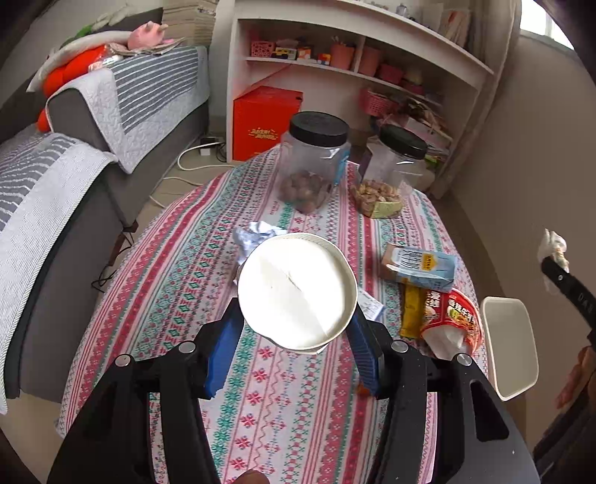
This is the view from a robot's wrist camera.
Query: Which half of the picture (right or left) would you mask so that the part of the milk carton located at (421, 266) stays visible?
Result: left
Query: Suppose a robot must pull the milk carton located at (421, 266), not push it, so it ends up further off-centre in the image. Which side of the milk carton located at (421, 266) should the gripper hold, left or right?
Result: right
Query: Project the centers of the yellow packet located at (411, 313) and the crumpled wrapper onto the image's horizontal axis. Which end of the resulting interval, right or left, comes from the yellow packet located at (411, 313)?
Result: right
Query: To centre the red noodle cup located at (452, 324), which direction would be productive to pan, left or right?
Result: right
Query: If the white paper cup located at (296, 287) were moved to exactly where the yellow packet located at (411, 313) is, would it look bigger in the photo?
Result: no
